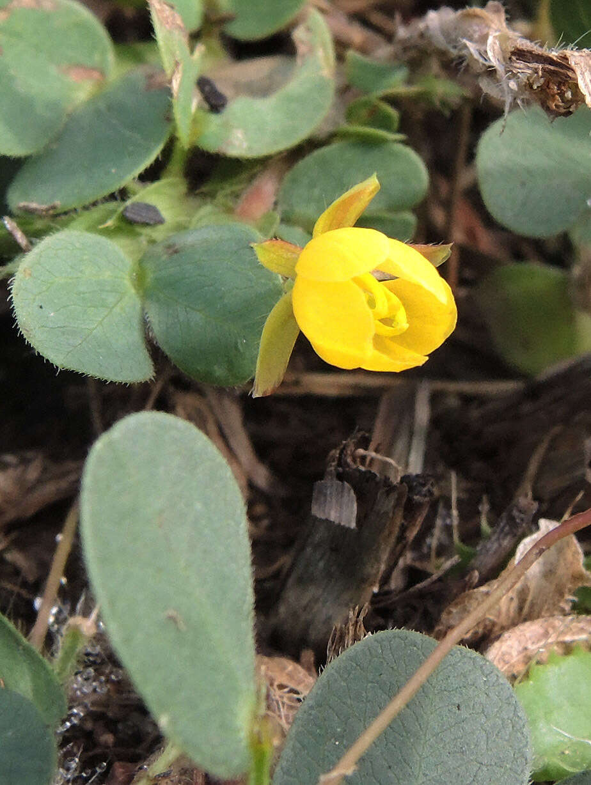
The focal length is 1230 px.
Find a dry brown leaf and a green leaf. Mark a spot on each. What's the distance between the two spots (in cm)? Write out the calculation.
Dry brown leaf: at (284, 688), depth: about 6.4 cm
Green leaf: at (174, 582), depth: about 4.8 cm
Offset across the image: about 0.9 cm
Depth offset = 6.4 - 4.8 = 1.6 cm
Straight-line distance = sqrt(offset across the image^2 + depth offset^2) = sqrt(0.9^2 + 1.6^2) = 1.8 cm
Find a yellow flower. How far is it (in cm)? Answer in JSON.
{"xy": [354, 296], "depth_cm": 6.0}
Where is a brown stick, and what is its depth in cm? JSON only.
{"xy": [54, 578], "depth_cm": 7.0}
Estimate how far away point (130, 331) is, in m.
0.065
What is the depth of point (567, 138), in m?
0.072
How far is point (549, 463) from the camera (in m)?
0.077
